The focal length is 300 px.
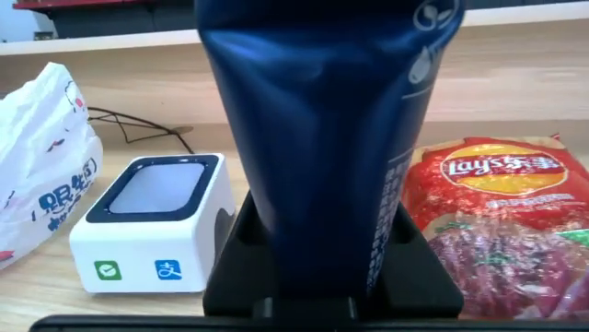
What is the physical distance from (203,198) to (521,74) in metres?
0.495

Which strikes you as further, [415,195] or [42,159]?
[42,159]

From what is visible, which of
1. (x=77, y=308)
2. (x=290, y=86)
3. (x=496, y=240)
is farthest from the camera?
(x=77, y=308)

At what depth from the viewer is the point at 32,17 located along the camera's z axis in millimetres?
2161

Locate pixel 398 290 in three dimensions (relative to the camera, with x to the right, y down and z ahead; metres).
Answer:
(0.024, 0.028, 0.068)

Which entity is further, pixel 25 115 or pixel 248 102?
pixel 25 115

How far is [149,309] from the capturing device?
216mm

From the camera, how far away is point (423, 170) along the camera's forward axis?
0.830 ft

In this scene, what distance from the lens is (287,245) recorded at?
62mm

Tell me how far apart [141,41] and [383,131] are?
1.645 ft

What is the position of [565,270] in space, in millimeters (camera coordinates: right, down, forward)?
(135, 52, 148)

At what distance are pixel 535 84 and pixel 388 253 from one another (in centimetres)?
53.0

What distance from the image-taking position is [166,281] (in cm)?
21.4

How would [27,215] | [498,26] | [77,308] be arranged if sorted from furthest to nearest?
[498,26] → [27,215] → [77,308]

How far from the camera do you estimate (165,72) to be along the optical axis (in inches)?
21.68

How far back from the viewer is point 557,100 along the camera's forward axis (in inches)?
18.18

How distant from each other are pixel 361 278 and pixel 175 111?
0.590 m

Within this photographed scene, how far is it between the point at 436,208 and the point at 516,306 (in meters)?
0.075

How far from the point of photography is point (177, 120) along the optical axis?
59.6cm

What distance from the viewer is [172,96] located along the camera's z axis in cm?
57.3

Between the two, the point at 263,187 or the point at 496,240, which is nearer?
the point at 263,187

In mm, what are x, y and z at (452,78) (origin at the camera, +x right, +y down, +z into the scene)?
(249, -136, 470)

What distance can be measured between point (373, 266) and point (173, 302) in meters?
0.200
